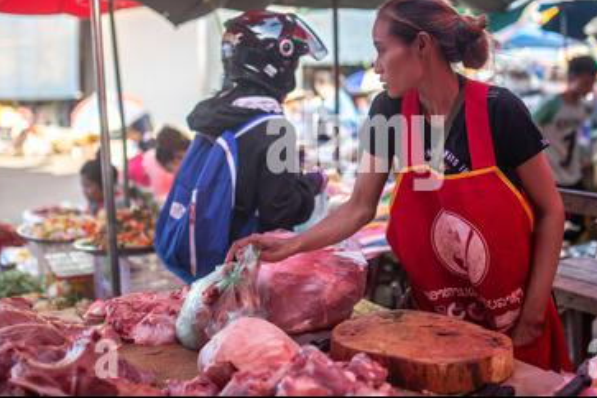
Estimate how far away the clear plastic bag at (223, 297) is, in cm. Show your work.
Edges: (175, 333), (258, 277)
True size ≈ 27.9 cm
Apparent size = √((258 - 175)² + (333 - 277)²) = 100 px
Focal length ≈ 750 px
Distance = focal length × true size / apparent size = 750 × 27.9 / 100 = 209.2 cm
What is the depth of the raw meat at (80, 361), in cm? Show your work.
Edges: (11, 384), (150, 384)
True size ≈ 30.1 cm
Apparent size = 150 - 11 = 139 px
Distance = focal length × true size / apparent size = 750 × 30.1 / 139 = 162.4 cm
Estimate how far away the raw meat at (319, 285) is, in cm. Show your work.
Edges: (257, 283), (366, 283)
True size ≈ 31.4 cm
Apparent size = 366 - 257 = 109 px
Distance = focal length × true size / apparent size = 750 × 31.4 / 109 = 216.1 cm
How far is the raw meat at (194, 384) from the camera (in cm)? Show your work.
Edges: (163, 389), (219, 389)
True size ≈ 12.6 cm
Apparent size = 219 - 163 = 56 px
Distance = focal length × true size / apparent size = 750 × 12.6 / 56 = 168.8 cm
